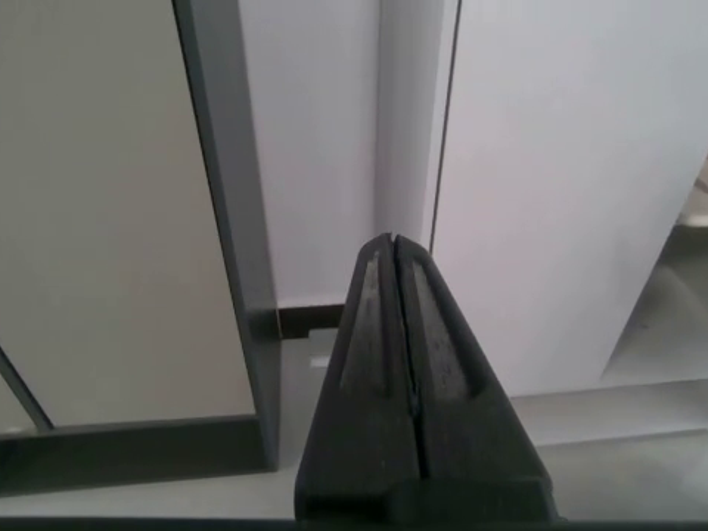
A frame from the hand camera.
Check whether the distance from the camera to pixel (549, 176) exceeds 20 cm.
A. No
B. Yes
B. Yes
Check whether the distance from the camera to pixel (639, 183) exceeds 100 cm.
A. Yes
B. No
B. No
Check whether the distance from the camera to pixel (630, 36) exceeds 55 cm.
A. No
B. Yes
A. No
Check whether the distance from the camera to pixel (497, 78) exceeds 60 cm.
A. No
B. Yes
A. No
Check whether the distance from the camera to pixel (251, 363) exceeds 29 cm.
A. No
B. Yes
B. Yes
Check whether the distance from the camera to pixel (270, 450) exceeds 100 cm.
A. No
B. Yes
A. No
